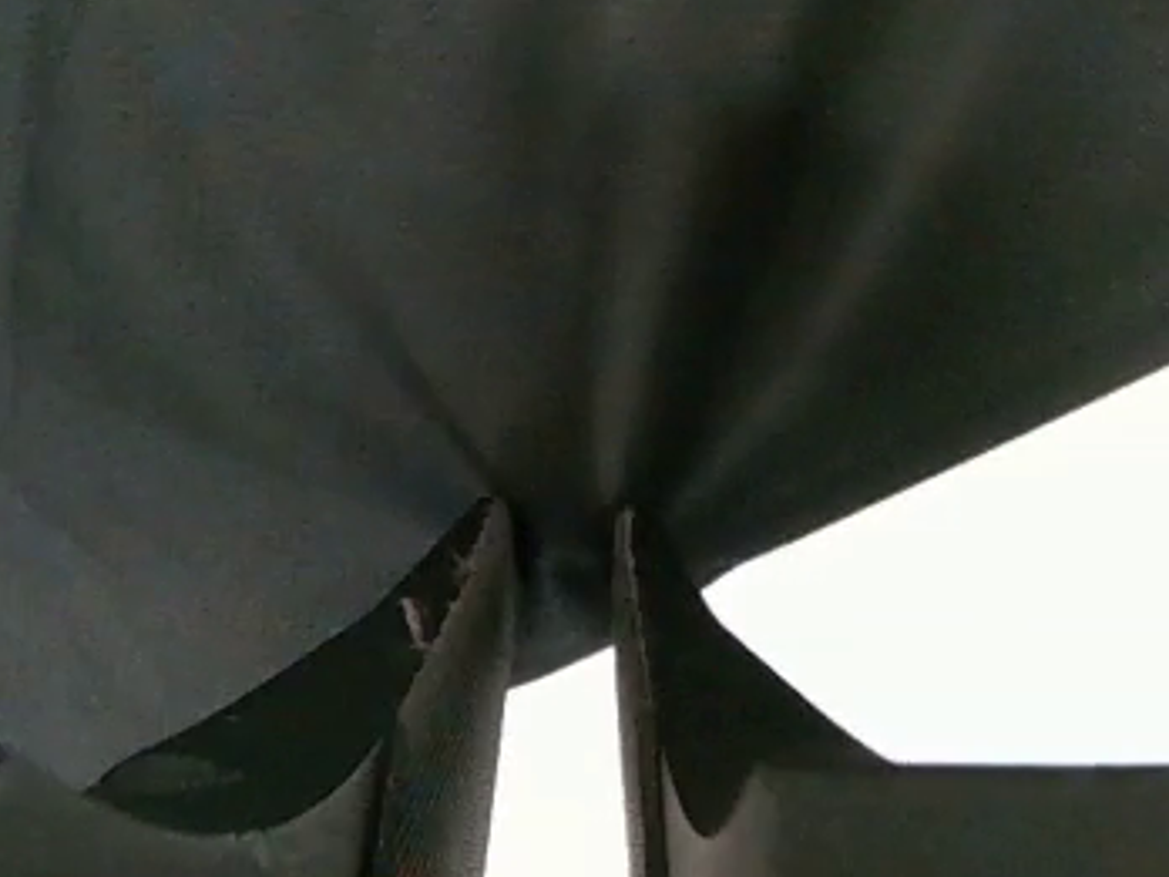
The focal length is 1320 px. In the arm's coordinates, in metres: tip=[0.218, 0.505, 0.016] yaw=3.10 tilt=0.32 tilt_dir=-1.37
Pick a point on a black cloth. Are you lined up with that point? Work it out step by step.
Black cloth: pixel (193, 75)
Where the gripper would land: (562, 529)
Offset right in the picture ≈ -0.033 m
Offset up in the picture ≈ 0.053 m
Picture right, in the arm's axes = (cos(yaw), sin(yaw)) = (cos(3.10), sin(3.10)) = (-0.999, 0.042)
Picture up, in the arm's axes = (-sin(yaw), cos(yaw)) = (-0.042, -0.999)
Move = offset right × picture right + offset up × picture up = -0.033 × (-0.999, 0.042) + 0.053 × (-0.042, -0.999) = (0.031, -0.054) m
Target = tip + move = (0.218, 0.505) + (0.031, -0.054) = (0.249, 0.451) m
Distance to move = √(0.031² + (-0.054)²) = 0.062 m
Lined up (within 0.02 m)? 0.062 ≥ 0.02, so no
